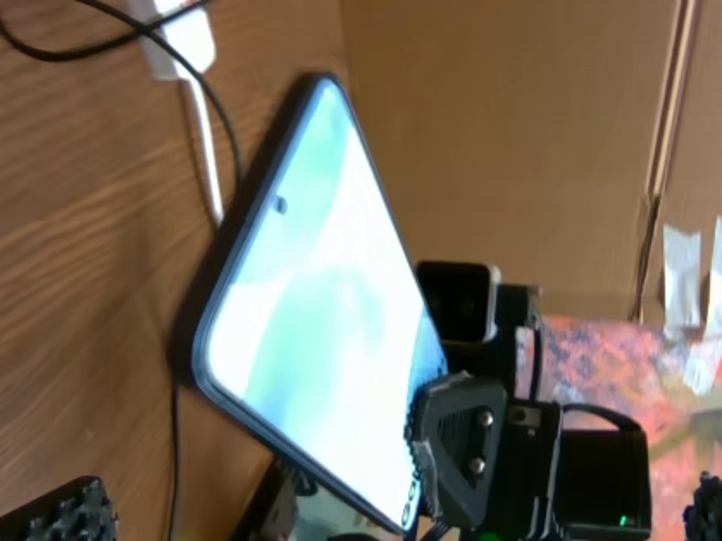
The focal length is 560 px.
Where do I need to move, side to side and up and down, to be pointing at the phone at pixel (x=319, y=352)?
It needs 0.6 inches to the left and 0.2 inches up.
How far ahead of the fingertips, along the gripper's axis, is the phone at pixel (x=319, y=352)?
Roughly 1.7 inches.
